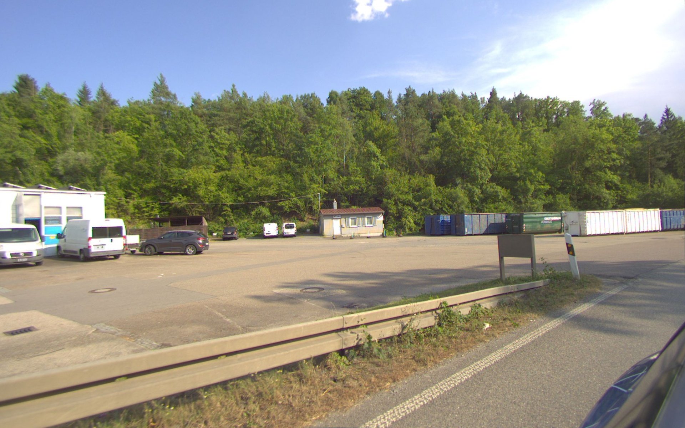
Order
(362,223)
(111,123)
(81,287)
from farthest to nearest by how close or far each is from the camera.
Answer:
(111,123), (362,223), (81,287)

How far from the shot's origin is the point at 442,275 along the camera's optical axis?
1285 cm

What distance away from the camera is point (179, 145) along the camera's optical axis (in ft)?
196

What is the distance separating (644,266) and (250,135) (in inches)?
2310

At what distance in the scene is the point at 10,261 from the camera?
1761 cm

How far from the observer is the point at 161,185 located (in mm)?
54058

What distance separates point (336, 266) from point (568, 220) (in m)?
32.7

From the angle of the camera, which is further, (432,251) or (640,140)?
(640,140)

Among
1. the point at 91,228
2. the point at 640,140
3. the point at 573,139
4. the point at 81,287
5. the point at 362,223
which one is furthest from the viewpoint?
the point at 640,140

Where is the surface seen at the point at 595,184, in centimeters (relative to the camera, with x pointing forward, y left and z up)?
(5813, -4222, 407)

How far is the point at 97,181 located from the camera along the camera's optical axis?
4980 centimetres

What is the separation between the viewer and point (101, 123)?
67375 millimetres

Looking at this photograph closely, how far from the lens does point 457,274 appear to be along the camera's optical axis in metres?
12.9

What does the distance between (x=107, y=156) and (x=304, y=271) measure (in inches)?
1856

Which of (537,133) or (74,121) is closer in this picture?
(74,121)

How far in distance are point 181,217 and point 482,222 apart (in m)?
38.1

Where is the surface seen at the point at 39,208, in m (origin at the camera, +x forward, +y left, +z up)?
(23.29, 19.66, 0.07)

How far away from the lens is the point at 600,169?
57358 mm

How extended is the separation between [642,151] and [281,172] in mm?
60665

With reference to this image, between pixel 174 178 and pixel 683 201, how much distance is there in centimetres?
7274

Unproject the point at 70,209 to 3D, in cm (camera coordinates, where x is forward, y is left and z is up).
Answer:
(2474, 1868, 5)

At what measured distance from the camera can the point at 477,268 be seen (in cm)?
1370
